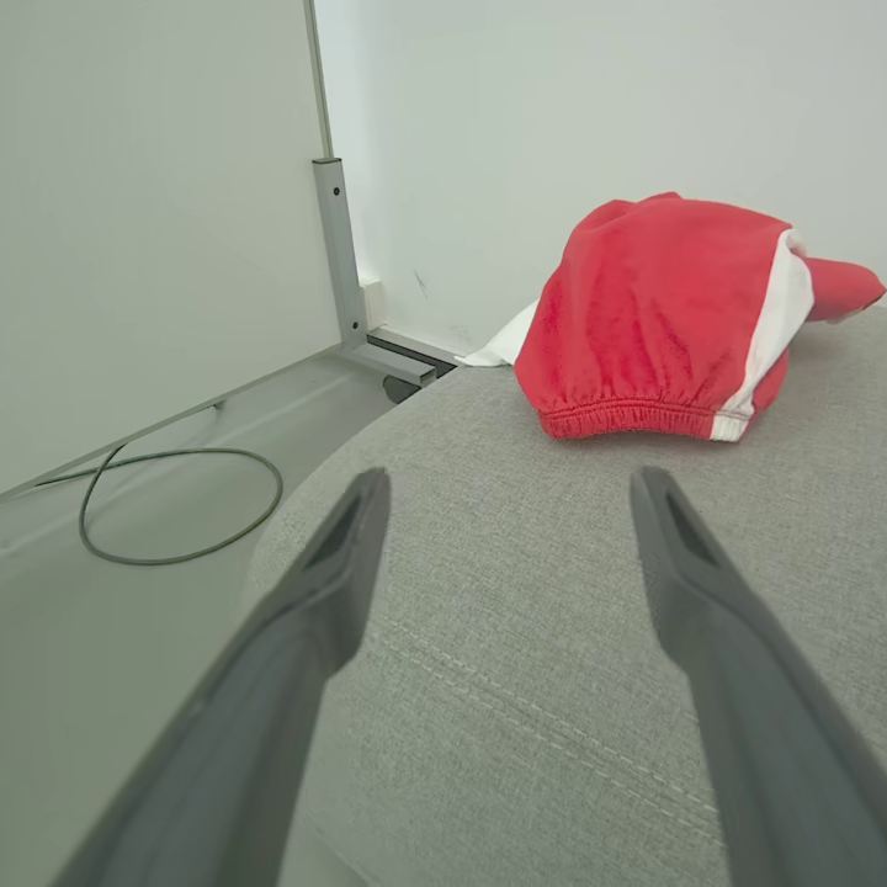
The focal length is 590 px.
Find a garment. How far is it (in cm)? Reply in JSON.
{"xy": [662, 320], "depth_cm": 30.1}
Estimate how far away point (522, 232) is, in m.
0.861
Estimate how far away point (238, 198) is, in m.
0.769
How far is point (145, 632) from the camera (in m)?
0.621
